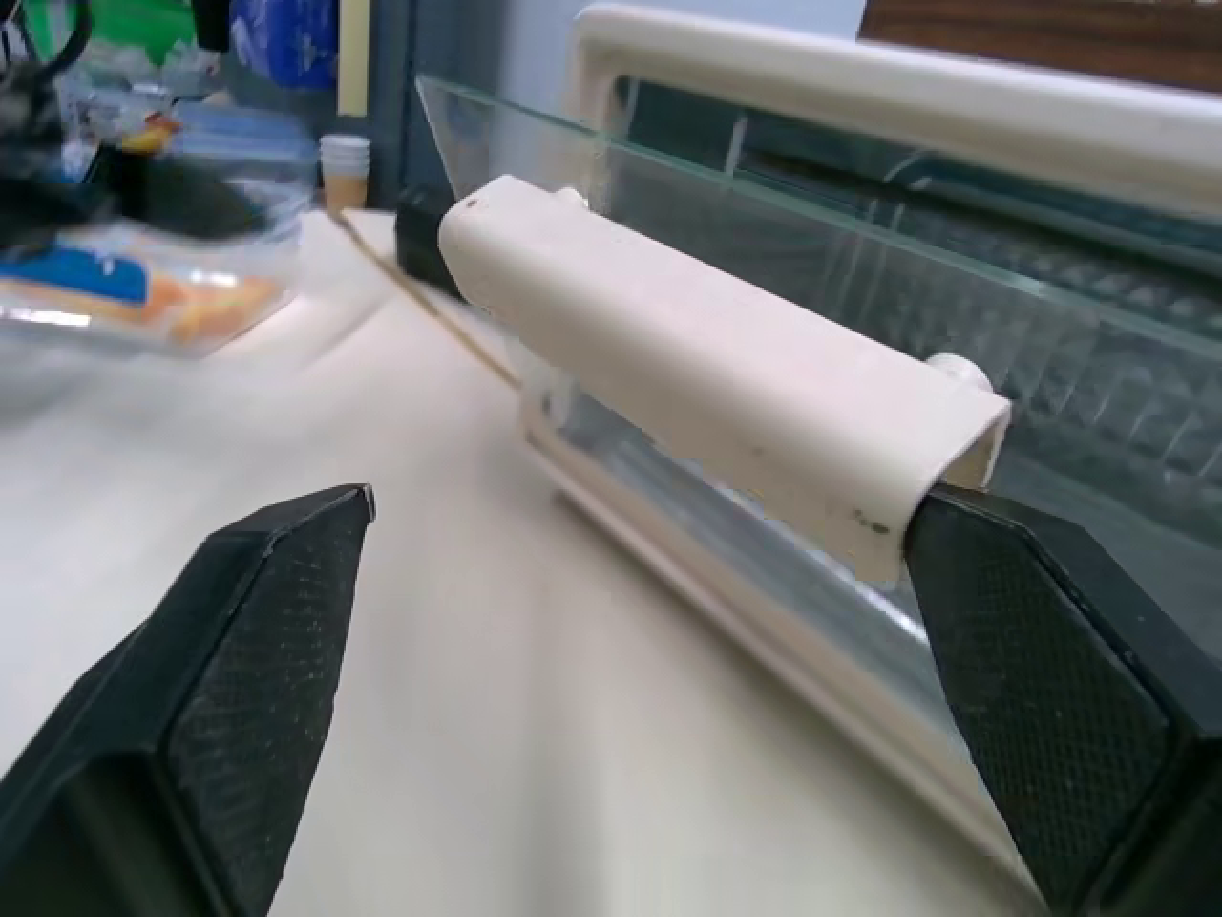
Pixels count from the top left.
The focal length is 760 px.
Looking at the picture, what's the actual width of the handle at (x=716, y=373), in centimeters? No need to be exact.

3 cm

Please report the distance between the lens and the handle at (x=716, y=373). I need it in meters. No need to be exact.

0.11 m.

